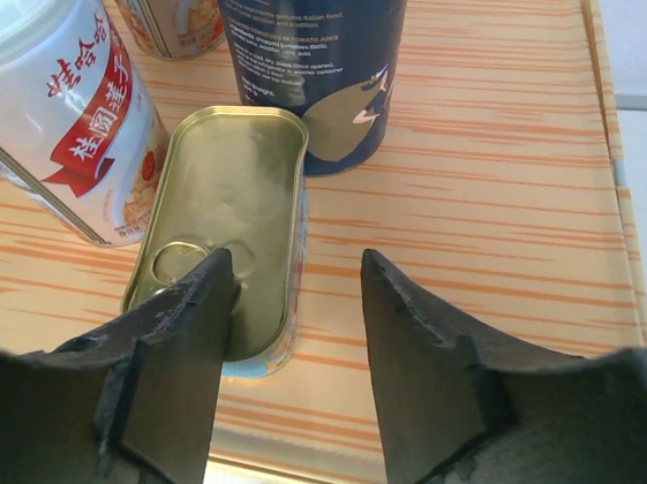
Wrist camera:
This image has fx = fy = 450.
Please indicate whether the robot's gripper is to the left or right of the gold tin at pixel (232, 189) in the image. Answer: right
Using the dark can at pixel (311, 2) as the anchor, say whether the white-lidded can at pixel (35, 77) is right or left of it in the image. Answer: left
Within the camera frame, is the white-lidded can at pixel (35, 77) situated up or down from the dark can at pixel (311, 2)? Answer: down
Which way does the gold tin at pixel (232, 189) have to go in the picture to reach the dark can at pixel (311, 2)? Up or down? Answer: up
